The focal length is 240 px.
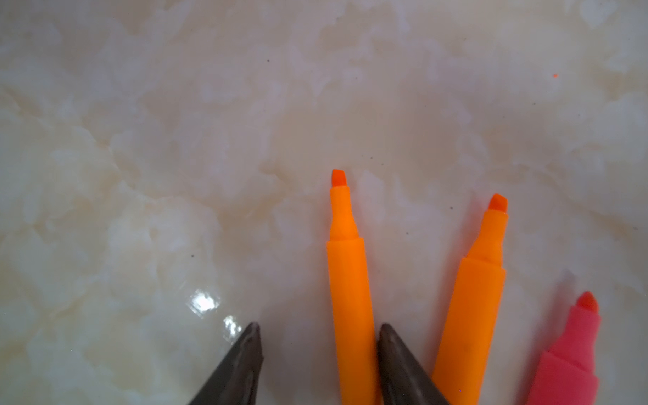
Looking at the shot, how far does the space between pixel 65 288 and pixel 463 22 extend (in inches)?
8.10

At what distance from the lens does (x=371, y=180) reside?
0.338ft

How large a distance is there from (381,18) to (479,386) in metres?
0.146

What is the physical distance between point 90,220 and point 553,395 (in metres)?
0.193

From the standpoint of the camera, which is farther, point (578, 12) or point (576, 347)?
point (578, 12)

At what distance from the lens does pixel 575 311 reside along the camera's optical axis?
0.094 meters

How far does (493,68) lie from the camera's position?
108 mm

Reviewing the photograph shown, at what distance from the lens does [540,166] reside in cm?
10.5

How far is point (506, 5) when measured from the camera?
4.35 inches

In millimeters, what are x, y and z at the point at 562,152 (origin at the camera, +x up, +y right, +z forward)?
(20, 103, 106)

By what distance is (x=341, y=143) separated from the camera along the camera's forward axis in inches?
4.09

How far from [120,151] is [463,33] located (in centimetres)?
16.1

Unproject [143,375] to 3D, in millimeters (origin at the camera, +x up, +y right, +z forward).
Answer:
(-67, -74, 96)

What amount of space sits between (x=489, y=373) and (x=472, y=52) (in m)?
0.128

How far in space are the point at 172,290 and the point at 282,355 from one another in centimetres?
5.3

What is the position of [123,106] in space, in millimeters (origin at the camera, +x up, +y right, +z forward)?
(40, -90, 104)

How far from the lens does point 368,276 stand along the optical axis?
0.329 ft

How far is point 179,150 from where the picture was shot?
10.3cm

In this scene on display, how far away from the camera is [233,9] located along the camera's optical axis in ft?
0.355
